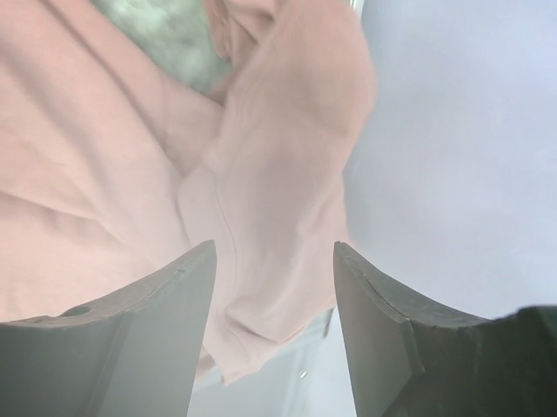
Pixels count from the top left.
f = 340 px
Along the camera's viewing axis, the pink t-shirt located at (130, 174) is 16.1 centimeters out.
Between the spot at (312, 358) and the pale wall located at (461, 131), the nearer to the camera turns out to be the pale wall located at (461, 131).
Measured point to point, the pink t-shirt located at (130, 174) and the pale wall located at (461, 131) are 21.0 centimeters apart.
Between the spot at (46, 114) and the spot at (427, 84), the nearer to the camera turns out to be the spot at (46, 114).
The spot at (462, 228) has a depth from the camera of 24.2 centimeters.
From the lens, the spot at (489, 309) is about 23.4 centimeters away.
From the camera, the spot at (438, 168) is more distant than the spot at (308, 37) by 8.1 centimeters.
